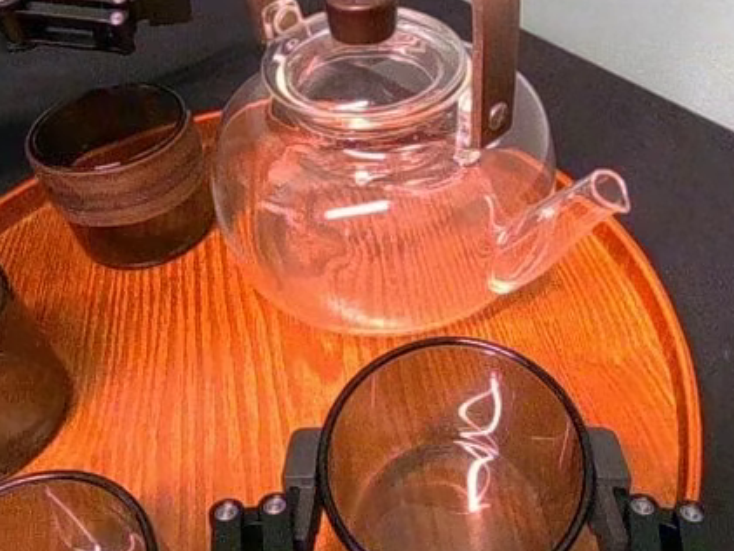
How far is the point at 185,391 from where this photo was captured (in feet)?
0.905

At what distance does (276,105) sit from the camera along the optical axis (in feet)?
0.844

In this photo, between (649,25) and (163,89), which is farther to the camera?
(649,25)

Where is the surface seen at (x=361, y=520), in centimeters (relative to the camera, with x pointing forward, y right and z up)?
(19.2, -0.1, -6.7)

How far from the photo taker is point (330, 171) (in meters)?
0.243

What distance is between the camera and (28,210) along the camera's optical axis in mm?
360

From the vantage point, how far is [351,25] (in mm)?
235

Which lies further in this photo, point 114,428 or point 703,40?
point 703,40

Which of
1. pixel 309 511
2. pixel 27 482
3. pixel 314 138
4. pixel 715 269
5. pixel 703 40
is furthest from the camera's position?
pixel 703 40

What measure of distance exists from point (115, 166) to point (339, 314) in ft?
0.362

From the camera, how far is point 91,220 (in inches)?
11.92

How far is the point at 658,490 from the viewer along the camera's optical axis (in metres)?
0.221

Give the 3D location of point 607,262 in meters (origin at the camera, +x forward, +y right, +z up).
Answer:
(0.295, 0.106, 0.006)

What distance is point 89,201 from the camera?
11.60 inches

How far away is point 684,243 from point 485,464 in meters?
0.164

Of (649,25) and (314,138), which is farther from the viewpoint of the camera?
(649,25)

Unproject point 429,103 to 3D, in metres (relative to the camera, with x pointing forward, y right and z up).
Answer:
(0.234, 0.022, 0.059)

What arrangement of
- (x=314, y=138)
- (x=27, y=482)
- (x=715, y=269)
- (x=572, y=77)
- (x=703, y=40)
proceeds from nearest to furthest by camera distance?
(x=27, y=482) → (x=314, y=138) → (x=715, y=269) → (x=703, y=40) → (x=572, y=77)

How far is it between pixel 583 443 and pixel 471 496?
4.5 cm

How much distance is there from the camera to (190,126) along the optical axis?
30.6 centimetres

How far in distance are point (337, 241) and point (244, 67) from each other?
25.4 centimetres

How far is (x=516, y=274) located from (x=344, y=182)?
7.1cm

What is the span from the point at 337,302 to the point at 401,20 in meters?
0.111
